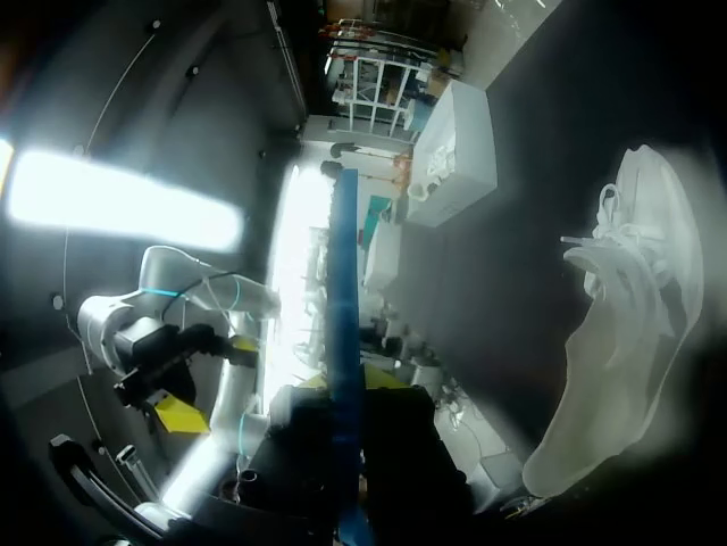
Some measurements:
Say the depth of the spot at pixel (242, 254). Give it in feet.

15.0 ft.

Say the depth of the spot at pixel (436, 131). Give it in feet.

1.7 ft.

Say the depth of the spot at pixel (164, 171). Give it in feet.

6.4 ft.

